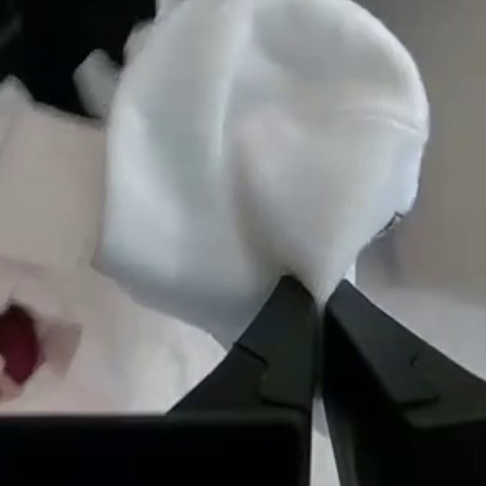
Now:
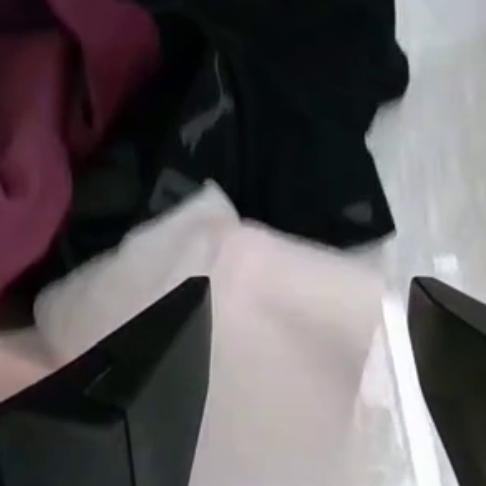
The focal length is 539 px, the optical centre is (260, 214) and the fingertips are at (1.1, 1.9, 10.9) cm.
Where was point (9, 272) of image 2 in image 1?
out of view
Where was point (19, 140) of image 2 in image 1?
out of view
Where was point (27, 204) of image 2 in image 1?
out of view
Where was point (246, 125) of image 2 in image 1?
[32, 36]
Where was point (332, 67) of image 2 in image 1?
out of view
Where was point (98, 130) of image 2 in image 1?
out of view
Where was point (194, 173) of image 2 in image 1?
out of view
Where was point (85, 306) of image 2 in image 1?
out of view
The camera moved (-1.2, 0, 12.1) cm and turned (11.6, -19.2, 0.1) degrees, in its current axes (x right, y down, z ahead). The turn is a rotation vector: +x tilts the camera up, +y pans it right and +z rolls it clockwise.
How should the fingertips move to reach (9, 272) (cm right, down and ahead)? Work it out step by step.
In image 1: out of view, so can't triangulate
Estimated depth ~ 14.4 cm
Right of the camera = (x - centre x) * depth / focal length = (9 - 260) * 14.4 / 539 = -6.7 cm
Down from the camera = (y - centre y) * depth / focal length = (272 - 214) * 14.4 / 539 = 1.5 cm
From the fingertips = (right, down, depth) - fingertips = (-6.7, 1.5, 14.4) - (1.1, 1.9, 10.9) = (-7.8, -0.4, 3.5) cm
Is that point where the fingertips would close? no
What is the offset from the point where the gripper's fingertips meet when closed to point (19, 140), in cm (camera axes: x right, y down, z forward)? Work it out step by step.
In image 1: out of view, so can't triangulate
Estimated depth ~ 14.7 cm
Right of the camera = (x - centre x) * depth / focal length = (19 - 260) * 14.7 / 539 = -6.6 cm
Down from the camera = (y - centre y) * depth / focal length = (140 - 214) * 14.7 / 539 = -2.0 cm
From the fingertips = (right, down, depth) - fingertips = (-6.6, -2.0, 14.7) - (1.1, 1.9, 10.9) = (-7.7, -3.9, 3.8) cm
Is that point where the fingertips would close? no
